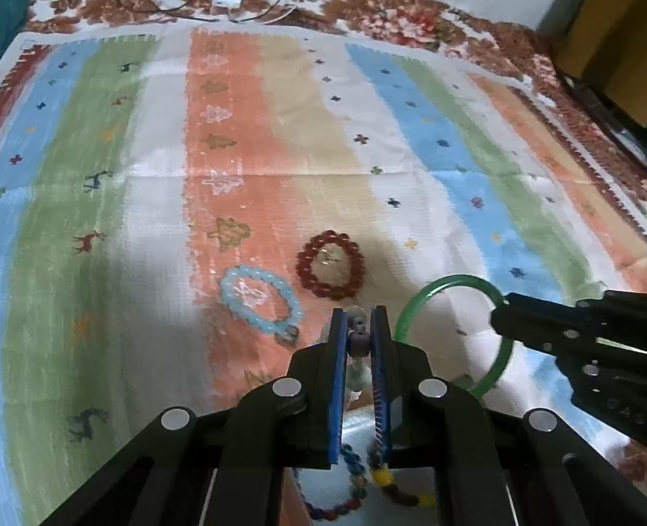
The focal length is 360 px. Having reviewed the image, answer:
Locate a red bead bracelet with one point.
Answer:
[329, 265]

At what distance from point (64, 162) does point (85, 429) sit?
28.8 cm

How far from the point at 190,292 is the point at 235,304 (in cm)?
4.0

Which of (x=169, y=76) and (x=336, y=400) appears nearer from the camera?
(x=336, y=400)

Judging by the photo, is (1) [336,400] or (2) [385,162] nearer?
(1) [336,400]

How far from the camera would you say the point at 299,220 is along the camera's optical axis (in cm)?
36.1

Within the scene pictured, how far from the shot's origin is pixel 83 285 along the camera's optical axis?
0.843 feet

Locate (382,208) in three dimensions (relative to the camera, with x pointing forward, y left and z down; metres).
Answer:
(0.400, -0.067, -0.062)

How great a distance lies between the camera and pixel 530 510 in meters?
0.045

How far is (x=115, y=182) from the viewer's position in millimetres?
323

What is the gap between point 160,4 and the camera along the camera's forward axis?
57.4 centimetres

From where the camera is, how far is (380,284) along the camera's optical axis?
0.340 meters

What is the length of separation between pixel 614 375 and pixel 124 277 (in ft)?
1.101

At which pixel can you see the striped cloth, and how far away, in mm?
(293, 139), 432 mm

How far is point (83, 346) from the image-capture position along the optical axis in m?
0.230

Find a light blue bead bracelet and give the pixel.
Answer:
[258, 299]

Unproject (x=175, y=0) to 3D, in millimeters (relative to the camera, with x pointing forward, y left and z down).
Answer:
(594, 353, -575)

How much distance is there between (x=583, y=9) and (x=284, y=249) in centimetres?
129.6

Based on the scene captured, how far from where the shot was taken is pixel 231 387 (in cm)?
25.1

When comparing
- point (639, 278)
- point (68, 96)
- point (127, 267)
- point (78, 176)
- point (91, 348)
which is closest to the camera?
point (91, 348)
